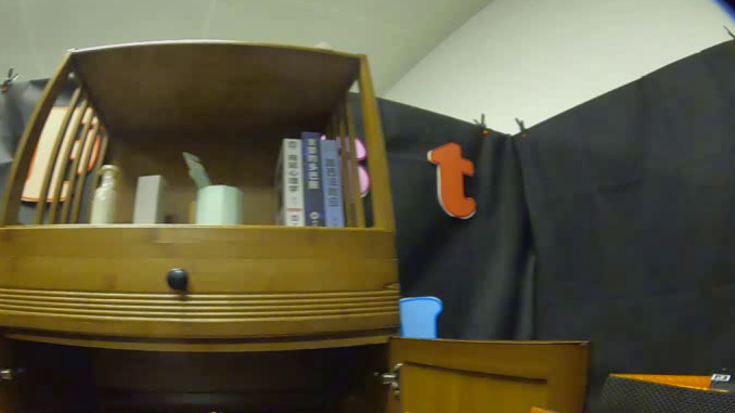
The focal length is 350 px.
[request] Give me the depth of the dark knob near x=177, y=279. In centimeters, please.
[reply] about 32.2 centimetres
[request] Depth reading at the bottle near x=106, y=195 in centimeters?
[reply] about 52.1 centimetres
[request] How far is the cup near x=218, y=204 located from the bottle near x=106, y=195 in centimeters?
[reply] about 24.7 centimetres
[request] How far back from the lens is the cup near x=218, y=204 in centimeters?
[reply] about 52.4 centimetres
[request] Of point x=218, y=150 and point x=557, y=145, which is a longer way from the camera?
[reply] point x=557, y=145
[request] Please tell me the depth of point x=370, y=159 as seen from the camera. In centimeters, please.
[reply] about 53.3 centimetres
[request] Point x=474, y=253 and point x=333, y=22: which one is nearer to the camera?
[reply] point x=474, y=253
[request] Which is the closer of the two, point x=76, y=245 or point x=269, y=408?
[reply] point x=76, y=245
